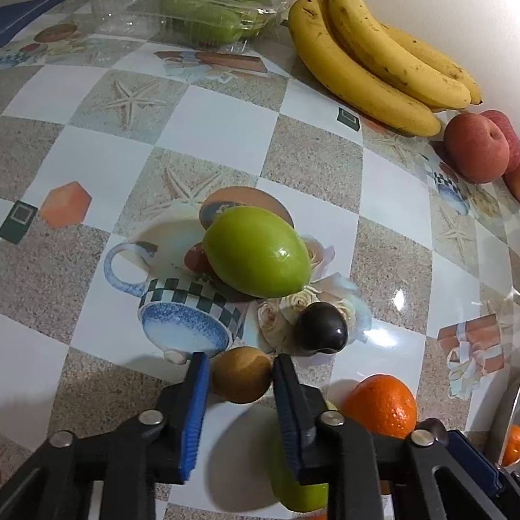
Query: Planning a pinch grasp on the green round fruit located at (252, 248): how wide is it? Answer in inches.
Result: Just about 2.0 in.
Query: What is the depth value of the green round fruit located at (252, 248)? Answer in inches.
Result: The camera is 4.8 in from the green round fruit located at (252, 248).
